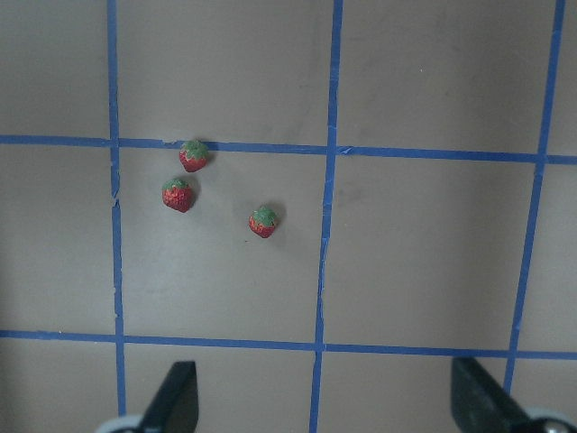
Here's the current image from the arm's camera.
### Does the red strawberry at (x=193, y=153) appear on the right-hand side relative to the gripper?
No.

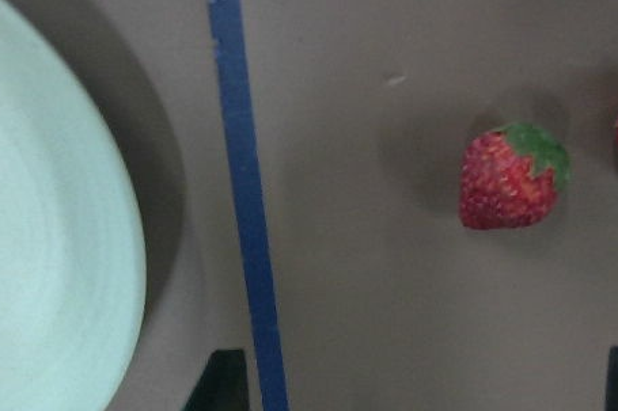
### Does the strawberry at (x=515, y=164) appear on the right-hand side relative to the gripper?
Yes.

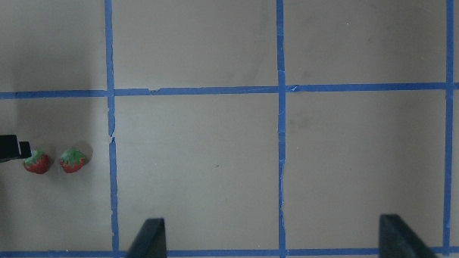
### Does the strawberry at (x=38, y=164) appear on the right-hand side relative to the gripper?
No.

